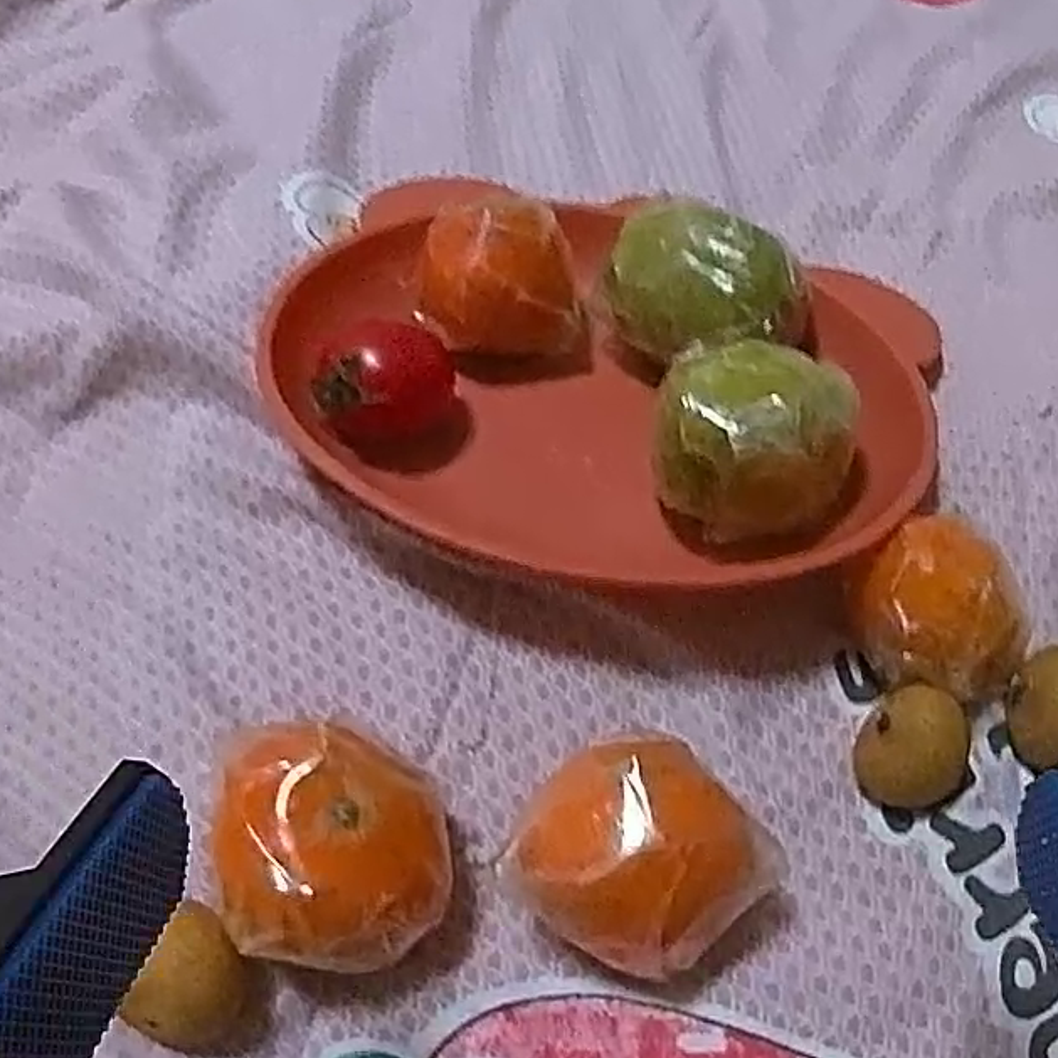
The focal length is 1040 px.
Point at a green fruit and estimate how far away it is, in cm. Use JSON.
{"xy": [695, 273], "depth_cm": 24.2}
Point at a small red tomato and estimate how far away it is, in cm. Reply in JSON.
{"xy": [387, 380], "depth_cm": 22.4}
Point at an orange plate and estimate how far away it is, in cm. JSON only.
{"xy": [545, 471], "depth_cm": 23.9}
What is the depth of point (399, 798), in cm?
16.1
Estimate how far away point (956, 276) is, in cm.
28.7
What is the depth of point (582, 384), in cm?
25.8
